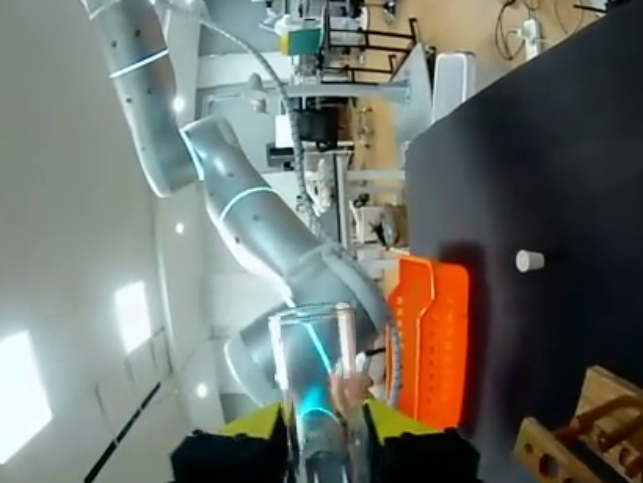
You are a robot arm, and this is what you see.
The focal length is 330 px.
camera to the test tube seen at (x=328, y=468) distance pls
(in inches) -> 3.5
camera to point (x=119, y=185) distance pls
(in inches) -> 111.6
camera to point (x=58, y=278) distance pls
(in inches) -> 70.2
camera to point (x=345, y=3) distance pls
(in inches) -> 124.7
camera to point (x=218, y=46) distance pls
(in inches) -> 205.1
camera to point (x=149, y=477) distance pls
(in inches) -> 91.8
